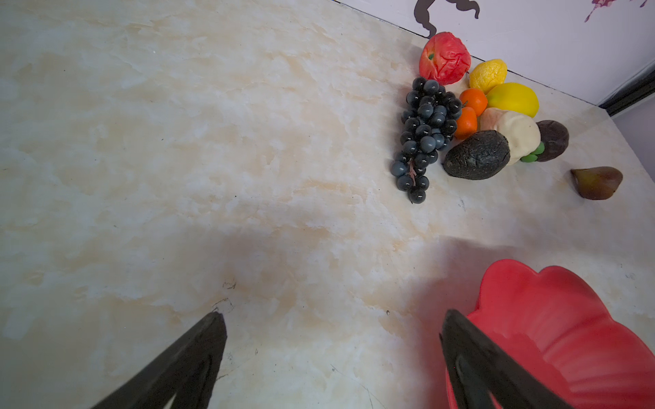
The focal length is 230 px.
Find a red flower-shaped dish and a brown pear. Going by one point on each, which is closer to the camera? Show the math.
Red flower-shaped dish: at (567, 319), depth ≈ 23.6 cm
Brown pear: at (596, 181), depth ≈ 36.4 cm
Comparison: 23.6 < 36.4
Closer: red flower-shaped dish
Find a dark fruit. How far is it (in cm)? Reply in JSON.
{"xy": [553, 139], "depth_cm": 34.2}
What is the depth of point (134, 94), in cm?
22.7
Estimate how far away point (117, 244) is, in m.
0.175
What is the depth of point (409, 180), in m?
0.267
